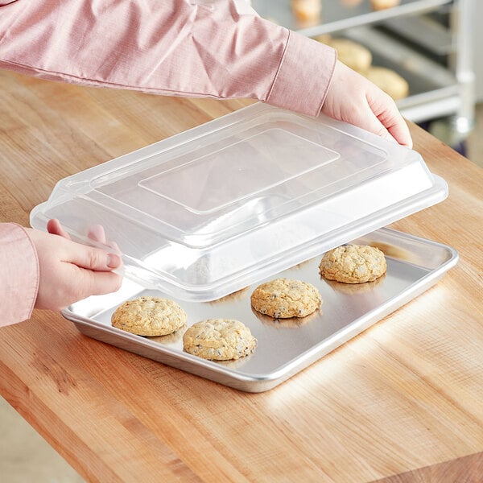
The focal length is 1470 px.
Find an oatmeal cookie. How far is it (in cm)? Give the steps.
Pixel: (149, 316)
Endpoints: (112, 316), (186, 316)
Span in pixels = 186 − 112 = 74 px
Physical span ≈ 7.2 cm
Distance = focal length × physical span / span in pixels = 1470 × 7.2 / 74 = 143.0 cm
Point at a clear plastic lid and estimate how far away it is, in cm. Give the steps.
Pixel: (240, 200)
Endpoints: (34, 225), (443, 180)
Span in pixels = √((443 − 34)² + (225 − 180)²) = 411 px
Physical span ≈ 40.3 cm
Distance = focal length × physical span / span in pixels = 1470 × 40.3 / 411 = 144.1 cm
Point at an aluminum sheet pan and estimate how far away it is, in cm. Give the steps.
Pixel: (282, 334)
Endpoints: (85, 334), (456, 260)
Span in pixels = √((456 − 85)² + (334 − 260)²) = 378 px
Physical span ≈ 37.1 cm
Distance = focal length × physical span / span in pixels = 1470 × 37.1 / 378 = 144.3 cm
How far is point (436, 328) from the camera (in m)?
1.427
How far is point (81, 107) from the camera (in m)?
1.872
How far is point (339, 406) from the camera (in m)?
1.330
